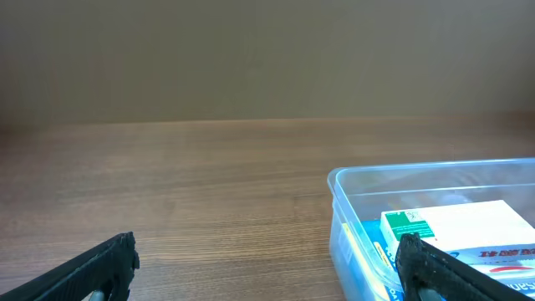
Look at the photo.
What advance is still needed to bring the fingertips level with the container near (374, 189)? Roughly is fine. Tell me briefly.
174 mm along the approach axis.

Where does the container sit, left or right, with respect to the gripper? Tell me briefly.
Confirmed: right.

